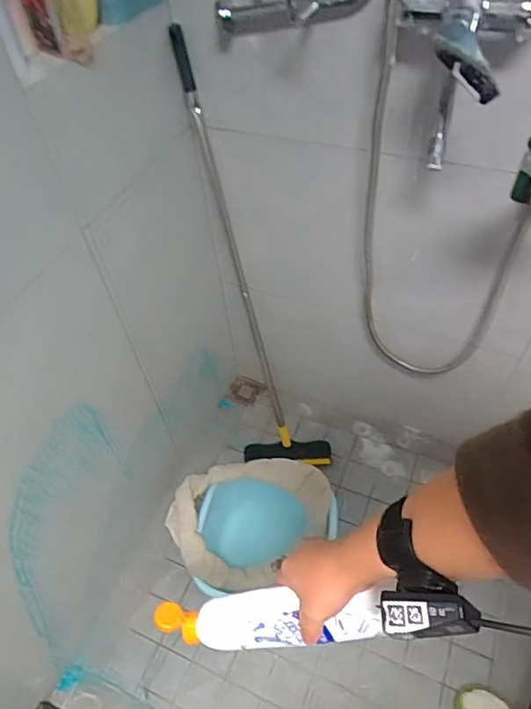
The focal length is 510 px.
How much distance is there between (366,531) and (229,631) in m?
0.20

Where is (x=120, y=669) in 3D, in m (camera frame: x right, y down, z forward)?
(-0.307, 0.669, 1.075)

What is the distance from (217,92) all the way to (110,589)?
1038 millimetres

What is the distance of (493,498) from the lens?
32.6 centimetres

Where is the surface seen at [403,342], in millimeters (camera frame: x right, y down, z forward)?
(307, -26, 1122)

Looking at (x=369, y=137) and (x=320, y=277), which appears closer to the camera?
(x=369, y=137)

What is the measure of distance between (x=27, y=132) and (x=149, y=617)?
3.294 ft

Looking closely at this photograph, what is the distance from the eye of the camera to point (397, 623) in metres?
0.39

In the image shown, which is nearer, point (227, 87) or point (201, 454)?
point (227, 87)

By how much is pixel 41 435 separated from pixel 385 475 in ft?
2.71

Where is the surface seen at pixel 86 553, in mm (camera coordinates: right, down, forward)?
(-394, 439, 1116)

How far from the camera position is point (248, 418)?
1446 millimetres

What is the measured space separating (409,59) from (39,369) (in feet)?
2.91

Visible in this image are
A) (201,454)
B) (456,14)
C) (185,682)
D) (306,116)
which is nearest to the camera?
(456,14)

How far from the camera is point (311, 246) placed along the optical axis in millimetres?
1117

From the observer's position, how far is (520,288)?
0.93m

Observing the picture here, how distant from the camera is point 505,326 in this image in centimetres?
101.1

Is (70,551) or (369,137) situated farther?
(70,551)

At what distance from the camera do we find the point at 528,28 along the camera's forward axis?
635 mm

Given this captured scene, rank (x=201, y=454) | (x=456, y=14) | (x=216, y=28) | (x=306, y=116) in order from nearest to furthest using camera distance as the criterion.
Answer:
(x=456, y=14)
(x=216, y=28)
(x=306, y=116)
(x=201, y=454)

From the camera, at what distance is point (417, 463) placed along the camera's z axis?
1.29 metres

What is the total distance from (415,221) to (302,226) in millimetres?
280

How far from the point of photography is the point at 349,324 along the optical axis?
1.19 metres
